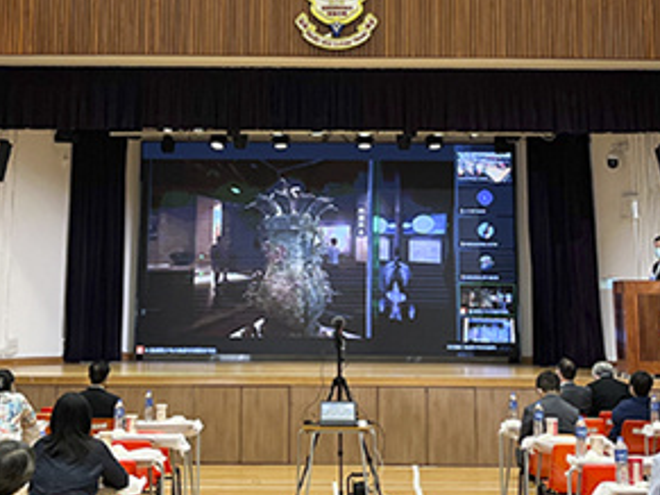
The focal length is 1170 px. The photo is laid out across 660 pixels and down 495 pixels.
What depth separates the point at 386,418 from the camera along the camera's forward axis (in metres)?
12.4

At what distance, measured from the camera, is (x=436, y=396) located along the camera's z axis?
12.5 metres

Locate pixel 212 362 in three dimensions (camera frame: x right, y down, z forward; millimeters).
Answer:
(-1564, 1499, 15648)

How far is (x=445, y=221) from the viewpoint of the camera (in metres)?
16.1

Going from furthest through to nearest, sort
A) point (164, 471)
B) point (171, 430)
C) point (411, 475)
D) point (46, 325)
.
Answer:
point (46, 325)
point (411, 475)
point (171, 430)
point (164, 471)

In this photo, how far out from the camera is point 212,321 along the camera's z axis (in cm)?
1579

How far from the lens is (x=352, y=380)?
12.6 m

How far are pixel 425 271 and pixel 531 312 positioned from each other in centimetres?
161

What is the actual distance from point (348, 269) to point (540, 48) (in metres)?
4.73

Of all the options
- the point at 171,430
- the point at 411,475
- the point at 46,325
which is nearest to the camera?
the point at 171,430

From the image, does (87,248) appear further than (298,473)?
Yes

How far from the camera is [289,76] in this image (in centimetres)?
1292

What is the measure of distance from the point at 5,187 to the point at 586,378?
7.64 metres

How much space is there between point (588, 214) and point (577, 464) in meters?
9.53

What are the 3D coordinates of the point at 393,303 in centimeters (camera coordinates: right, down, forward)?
(85, 73, 1587)

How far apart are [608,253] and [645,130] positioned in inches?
121

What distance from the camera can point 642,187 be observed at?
14628mm

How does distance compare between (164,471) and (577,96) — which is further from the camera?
(577,96)

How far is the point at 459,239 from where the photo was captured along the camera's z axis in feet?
52.9

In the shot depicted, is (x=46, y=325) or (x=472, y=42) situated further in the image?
(x=46, y=325)

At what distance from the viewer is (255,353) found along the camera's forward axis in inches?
617

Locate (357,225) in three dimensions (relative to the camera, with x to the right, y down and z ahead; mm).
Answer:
(364, -301, 15895)

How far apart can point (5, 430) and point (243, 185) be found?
838 centimetres
